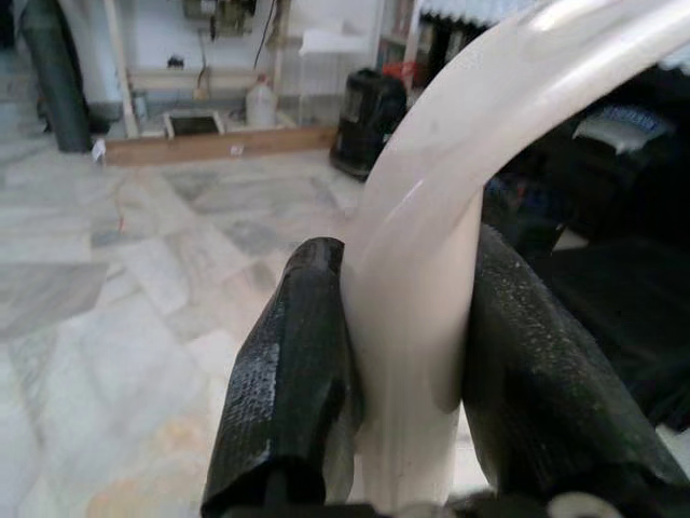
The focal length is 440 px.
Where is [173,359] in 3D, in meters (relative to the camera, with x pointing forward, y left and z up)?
(0.925, 0.369, -0.236)

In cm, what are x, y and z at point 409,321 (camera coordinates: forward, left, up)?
(6.4, -0.9, -1.0)

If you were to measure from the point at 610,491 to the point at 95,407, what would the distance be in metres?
0.951

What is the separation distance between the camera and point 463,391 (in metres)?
0.073

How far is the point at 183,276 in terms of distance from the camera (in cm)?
115.6

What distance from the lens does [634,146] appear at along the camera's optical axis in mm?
1068

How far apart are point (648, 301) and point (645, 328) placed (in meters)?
0.096

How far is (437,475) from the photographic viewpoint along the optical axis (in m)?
0.087

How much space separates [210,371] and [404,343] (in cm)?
92.8

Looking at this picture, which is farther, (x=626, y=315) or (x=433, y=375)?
(x=626, y=315)

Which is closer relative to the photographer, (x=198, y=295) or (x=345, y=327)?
(x=345, y=327)

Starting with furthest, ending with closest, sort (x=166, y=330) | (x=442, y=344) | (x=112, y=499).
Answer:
(x=166, y=330) → (x=112, y=499) → (x=442, y=344)

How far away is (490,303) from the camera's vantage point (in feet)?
0.211

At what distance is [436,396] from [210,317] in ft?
3.394

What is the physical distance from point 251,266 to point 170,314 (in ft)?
0.879

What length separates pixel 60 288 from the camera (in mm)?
1069

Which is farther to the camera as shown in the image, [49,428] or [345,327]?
[49,428]

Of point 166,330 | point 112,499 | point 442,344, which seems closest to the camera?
point 442,344

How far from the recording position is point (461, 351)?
69 mm

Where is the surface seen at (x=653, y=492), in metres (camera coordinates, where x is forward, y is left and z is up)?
(0.079, -0.056, -0.044)

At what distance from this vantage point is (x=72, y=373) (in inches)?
34.59

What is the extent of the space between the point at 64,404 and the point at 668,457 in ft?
3.247

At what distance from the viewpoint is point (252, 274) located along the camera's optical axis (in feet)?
3.920
